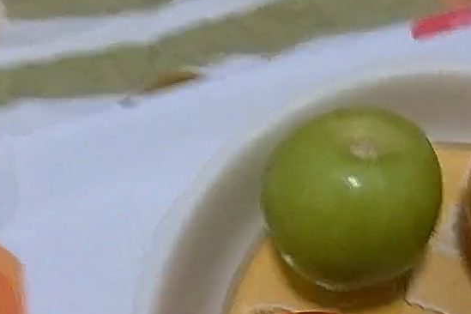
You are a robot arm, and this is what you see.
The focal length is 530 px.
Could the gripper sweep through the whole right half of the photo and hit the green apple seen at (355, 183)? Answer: yes
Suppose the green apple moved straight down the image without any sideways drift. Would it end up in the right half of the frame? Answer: yes
